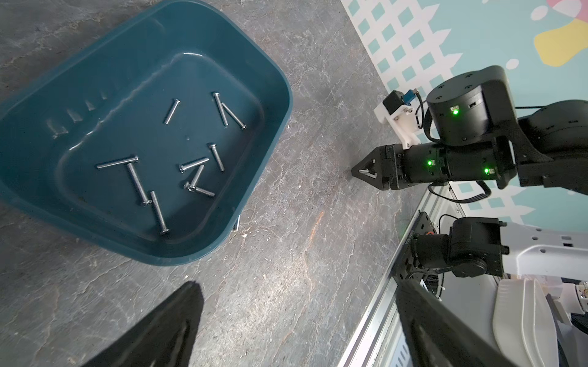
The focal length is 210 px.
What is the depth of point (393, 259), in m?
0.409
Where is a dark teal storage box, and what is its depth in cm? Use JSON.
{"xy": [86, 117], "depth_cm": 18.8}
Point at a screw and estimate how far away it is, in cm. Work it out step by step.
Position in the image: (154, 196)
Opposite edges: (154, 191), (165, 233)
Apparent size = sqrt((165 - 154)**2 + (233 - 191)**2) = 43 px
Physical size ~ 4.2 cm
Depth = focal length * physical size / apparent size = 210 * 4.2 / 43 = 20.5 cm
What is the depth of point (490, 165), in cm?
23.9
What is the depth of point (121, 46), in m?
0.181
